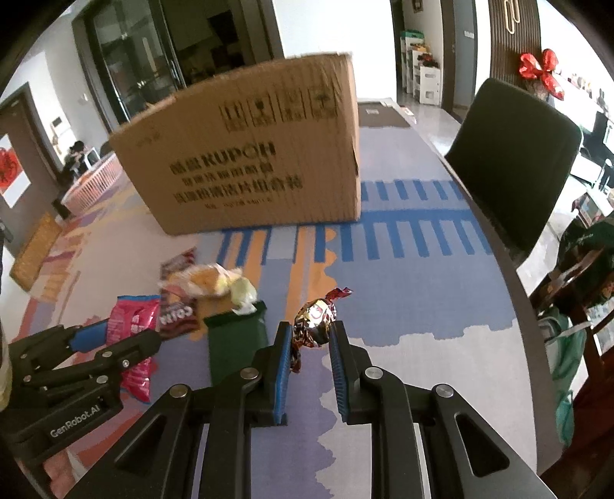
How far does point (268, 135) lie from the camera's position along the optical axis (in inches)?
6.00

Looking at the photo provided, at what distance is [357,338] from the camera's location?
15.9 centimetres

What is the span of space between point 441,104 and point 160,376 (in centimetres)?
375.5

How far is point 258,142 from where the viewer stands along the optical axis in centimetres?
15.8

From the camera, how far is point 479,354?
5.18 inches

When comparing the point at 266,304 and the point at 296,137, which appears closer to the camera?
the point at 296,137

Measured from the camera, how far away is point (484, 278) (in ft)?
0.543

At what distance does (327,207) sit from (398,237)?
0.231 feet

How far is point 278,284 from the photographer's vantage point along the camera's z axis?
19.6 centimetres

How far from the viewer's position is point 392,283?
0.592 ft

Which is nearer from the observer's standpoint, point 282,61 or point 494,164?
point 282,61

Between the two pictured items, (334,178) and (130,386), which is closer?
(130,386)

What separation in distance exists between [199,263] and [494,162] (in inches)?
26.95

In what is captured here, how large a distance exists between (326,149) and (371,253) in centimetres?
9.5

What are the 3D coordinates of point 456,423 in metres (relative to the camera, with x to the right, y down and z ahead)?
(0.041, 0.045, 0.046)

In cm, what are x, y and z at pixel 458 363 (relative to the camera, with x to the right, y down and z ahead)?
(10.4, 7.0, 13.3)

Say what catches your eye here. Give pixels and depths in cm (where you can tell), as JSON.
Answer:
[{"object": "foil-wrapped candy", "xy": [315, 323], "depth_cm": 11.1}, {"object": "dark chair", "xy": [514, 161]}, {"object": "red bow", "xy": [539, 69]}]

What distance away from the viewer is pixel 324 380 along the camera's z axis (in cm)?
14.5
